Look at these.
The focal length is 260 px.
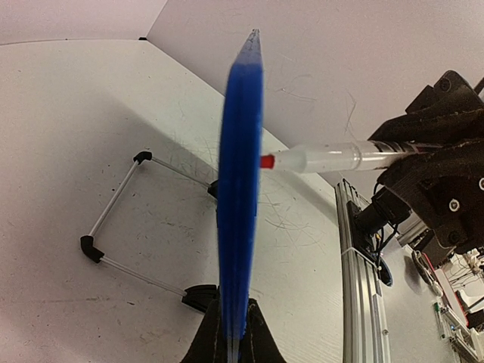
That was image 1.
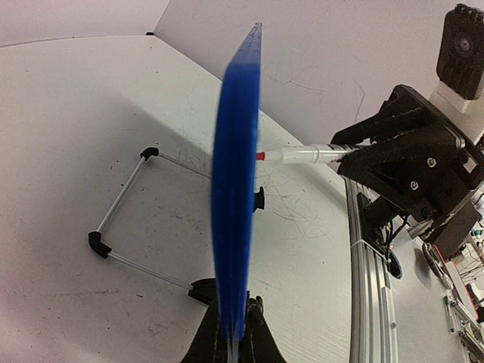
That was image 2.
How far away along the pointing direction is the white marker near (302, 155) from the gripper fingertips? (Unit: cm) Approximately 5.6 cm
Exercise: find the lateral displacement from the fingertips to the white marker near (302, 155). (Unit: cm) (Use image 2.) Right 3.3 cm
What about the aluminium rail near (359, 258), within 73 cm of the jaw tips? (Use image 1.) Yes
